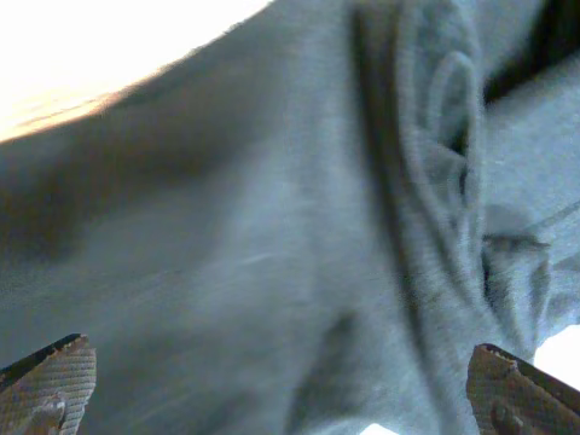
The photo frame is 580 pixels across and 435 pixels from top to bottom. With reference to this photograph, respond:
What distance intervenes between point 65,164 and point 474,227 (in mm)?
173

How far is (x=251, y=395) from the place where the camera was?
0.18 m

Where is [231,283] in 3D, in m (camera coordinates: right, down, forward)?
(-0.025, 0.028, 0.169)

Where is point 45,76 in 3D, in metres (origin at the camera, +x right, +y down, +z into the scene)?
(-0.086, -0.050, 0.136)

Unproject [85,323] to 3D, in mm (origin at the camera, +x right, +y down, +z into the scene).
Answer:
(-85, 44, 161)

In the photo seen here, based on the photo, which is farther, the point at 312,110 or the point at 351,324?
the point at 351,324

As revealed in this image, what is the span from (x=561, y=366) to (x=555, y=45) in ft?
0.56

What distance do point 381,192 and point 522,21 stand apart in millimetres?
92

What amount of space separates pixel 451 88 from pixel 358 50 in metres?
0.04

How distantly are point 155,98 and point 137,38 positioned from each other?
0.02m

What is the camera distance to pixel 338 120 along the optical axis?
0.524 ft

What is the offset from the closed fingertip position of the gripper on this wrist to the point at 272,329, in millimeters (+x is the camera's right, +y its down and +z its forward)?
(-6, 17, 83)

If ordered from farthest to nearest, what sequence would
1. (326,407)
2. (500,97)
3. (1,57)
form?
(326,407) > (500,97) > (1,57)

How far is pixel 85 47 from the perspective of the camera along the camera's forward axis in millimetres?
136

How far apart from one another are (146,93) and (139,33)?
0.02m

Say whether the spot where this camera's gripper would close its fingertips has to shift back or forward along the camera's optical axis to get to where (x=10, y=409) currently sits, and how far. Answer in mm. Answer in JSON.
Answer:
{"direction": "back", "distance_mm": 28}

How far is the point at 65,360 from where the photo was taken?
83mm

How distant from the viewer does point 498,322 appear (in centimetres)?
20.5

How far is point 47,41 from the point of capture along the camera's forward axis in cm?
13.3

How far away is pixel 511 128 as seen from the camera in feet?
0.57

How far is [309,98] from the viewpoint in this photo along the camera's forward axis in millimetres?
155

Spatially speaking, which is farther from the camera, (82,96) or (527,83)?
(527,83)

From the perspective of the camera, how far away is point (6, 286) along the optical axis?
151mm

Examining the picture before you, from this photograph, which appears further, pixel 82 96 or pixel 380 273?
pixel 380 273

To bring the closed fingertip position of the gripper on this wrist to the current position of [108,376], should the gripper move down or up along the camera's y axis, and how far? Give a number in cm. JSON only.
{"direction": "down", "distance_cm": 3.5}

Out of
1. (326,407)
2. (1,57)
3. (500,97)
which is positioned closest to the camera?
(1,57)

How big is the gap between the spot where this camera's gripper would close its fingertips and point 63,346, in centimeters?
4.8
